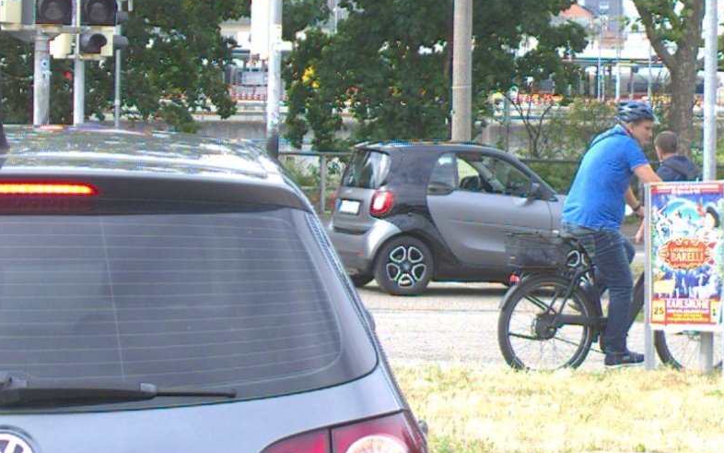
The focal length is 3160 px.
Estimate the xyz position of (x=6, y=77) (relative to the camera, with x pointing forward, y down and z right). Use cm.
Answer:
(4573, -215, -514)

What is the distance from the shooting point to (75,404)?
19.8 feet

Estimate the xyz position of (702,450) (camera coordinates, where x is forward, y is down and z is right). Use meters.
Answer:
(14.53, 1.03, 1.57)

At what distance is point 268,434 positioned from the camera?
5.53m

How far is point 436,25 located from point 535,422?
31.2 m

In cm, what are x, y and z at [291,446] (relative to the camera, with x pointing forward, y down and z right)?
(552, 38, -12)

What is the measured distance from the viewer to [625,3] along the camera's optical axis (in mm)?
49347

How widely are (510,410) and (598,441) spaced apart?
5.44ft

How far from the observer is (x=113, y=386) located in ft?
22.1

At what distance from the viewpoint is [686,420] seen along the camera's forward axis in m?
16.1

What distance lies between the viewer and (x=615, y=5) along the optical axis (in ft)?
162

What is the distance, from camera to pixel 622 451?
14401 mm

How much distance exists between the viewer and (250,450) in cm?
546

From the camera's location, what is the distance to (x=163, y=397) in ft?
21.2
